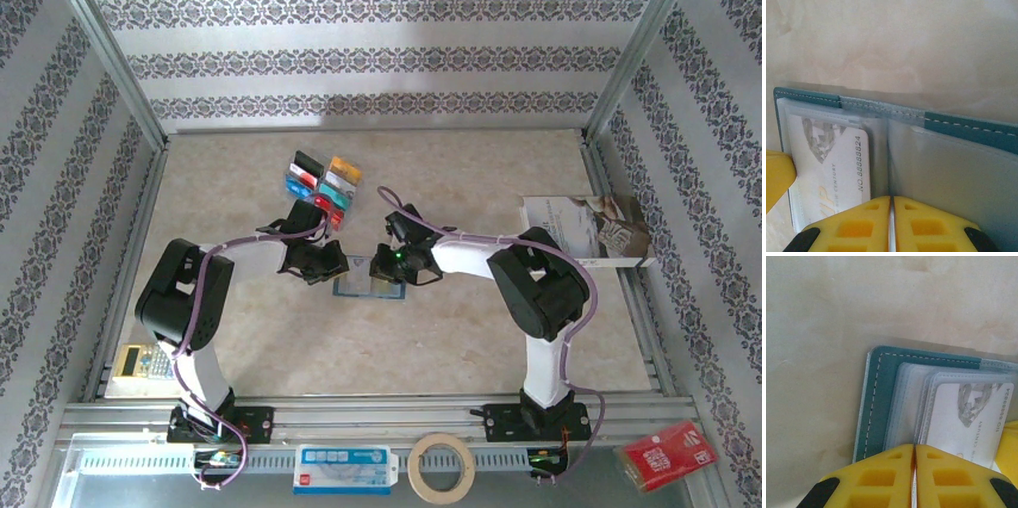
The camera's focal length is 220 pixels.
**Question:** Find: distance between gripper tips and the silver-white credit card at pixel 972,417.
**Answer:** 3.2 centimeters

